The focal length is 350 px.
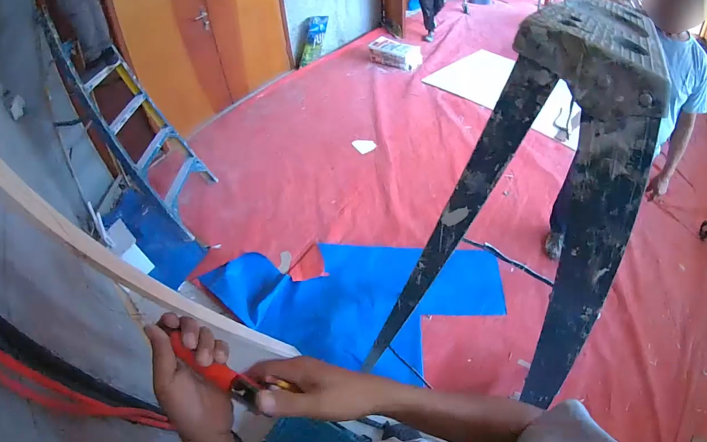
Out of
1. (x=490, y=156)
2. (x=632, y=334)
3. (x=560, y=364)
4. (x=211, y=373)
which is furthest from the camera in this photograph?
(x=632, y=334)

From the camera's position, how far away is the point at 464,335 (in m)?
1.506

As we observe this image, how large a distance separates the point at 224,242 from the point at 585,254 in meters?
2.036

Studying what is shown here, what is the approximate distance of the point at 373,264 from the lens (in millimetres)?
1815

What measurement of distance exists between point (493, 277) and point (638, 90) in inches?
63.49

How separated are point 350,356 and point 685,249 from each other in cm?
228.7

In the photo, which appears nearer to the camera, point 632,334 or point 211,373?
point 211,373

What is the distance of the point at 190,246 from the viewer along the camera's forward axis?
2.058 metres

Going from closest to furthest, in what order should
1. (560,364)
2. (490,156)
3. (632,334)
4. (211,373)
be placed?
(211,373) → (490,156) → (560,364) → (632,334)

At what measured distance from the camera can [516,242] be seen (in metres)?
1.806

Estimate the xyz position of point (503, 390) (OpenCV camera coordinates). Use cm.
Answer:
(62.7, 75.5, 127.8)

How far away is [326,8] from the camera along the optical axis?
328.3cm

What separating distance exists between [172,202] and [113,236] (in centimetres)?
47.3

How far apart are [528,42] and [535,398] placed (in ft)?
2.254

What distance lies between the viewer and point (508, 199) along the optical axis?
1.997m

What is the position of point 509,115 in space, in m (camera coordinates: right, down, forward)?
(0.148, -0.102, 0.297)

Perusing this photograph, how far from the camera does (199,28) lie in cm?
240.4

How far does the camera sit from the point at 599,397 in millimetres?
1159

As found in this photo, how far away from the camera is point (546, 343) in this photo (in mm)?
478

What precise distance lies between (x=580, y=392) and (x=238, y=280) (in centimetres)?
180.9

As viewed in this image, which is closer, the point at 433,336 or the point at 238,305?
the point at 433,336

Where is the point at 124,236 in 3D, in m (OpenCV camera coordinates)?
(-1.505, 0.106, 1.881)
